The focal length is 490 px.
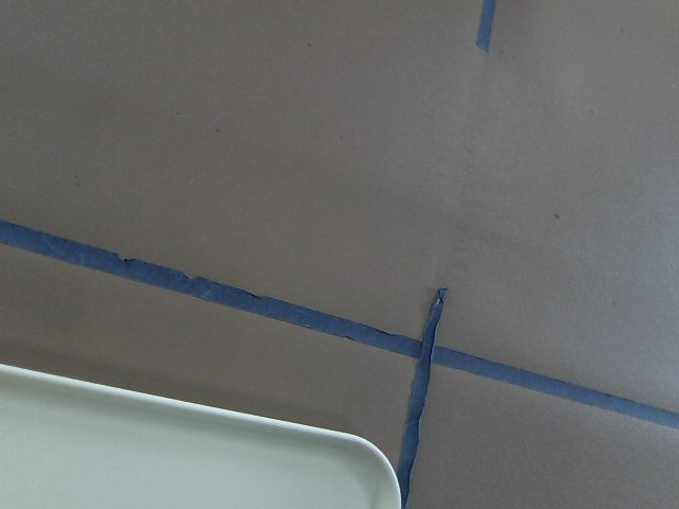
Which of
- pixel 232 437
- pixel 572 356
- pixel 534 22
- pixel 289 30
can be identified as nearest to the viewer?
pixel 232 437

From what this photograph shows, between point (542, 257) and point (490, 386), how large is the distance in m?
0.09

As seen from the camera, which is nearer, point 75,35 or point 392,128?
point 75,35

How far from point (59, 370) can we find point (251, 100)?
162mm

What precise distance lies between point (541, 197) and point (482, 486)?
18.3 centimetres

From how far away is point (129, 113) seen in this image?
24.3 cm

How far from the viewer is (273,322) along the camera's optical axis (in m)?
0.25

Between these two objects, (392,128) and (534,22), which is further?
(534,22)

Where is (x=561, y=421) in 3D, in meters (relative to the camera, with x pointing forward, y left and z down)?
(0.301, -0.135, 0.100)

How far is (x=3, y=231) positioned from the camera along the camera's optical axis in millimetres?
215

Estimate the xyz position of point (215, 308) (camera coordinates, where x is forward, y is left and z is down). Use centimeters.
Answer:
(24.1, 6.1, 2.5)

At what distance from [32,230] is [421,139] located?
21.2cm

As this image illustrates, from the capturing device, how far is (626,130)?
1.199 feet

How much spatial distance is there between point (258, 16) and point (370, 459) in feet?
0.81

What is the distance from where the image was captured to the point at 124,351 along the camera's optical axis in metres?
0.22

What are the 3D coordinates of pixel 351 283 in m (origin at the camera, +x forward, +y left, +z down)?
(0.268, -0.006, 0.014)

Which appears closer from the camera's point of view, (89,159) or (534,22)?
(89,159)

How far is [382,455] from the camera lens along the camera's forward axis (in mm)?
246

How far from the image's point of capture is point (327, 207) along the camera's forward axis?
27.1 cm

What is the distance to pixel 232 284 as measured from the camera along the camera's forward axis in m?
0.25

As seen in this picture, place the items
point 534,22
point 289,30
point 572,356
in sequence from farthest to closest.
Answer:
point 534,22 → point 572,356 → point 289,30

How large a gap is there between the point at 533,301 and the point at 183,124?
230 mm

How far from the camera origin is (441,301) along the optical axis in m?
0.28
